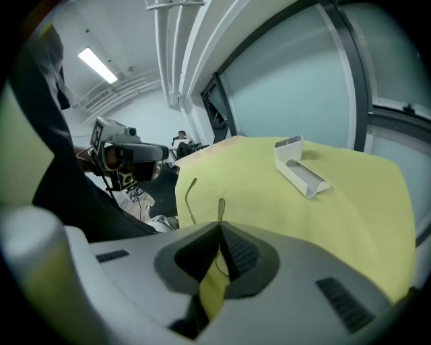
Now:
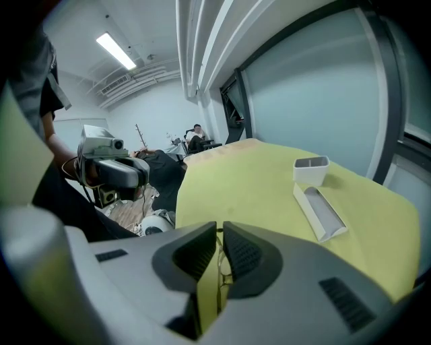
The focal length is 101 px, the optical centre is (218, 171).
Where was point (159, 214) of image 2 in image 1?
[158, 220]
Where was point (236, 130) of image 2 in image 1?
[220, 131]
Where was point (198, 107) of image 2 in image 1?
[181, 114]
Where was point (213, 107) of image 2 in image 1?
[196, 112]
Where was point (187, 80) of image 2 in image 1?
[168, 89]
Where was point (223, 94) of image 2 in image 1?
[205, 99]
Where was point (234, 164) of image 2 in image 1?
[223, 157]
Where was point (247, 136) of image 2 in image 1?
[232, 134]
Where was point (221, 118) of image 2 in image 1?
[205, 122]
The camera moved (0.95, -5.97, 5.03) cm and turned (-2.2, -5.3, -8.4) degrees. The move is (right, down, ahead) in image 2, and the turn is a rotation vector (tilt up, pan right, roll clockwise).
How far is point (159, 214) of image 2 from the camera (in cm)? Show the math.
Same point in image 1: (158, 220)
Lens distortion: too large to triangulate
Depth by eye ~ 88.4 cm
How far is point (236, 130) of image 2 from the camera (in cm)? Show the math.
Same point in image 1: (220, 131)
Lens distortion: small
With the camera's turn undone = (220, 131) rotated by (2.2, 5.3, 8.4) degrees = (236, 128)
Parallax in y = 128 - 130 = -2 px, too small to triangulate
Depth by eye ~ 150.2 cm
